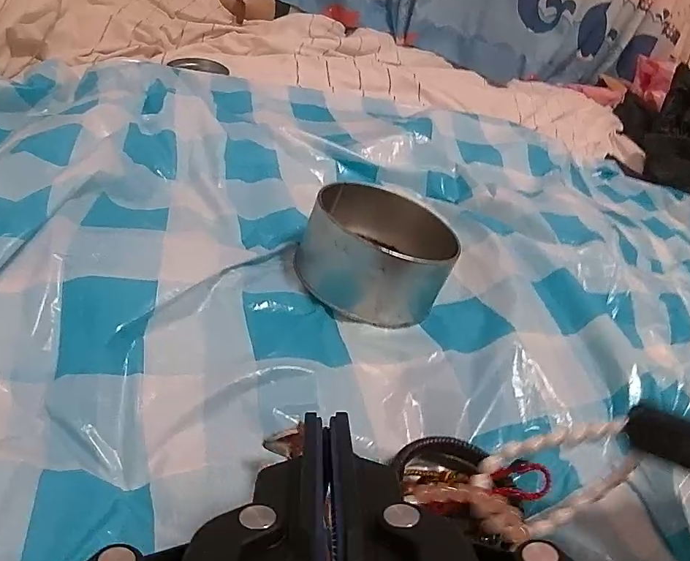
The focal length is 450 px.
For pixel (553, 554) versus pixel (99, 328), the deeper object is pixel (99, 328).
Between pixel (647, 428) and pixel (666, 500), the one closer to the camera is pixel (647, 428).
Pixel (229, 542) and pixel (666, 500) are 26 cm apart.
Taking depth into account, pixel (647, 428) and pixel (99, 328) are 26 cm apart.
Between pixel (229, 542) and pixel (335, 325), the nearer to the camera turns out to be pixel (229, 542).
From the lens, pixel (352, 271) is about 26 cm away.
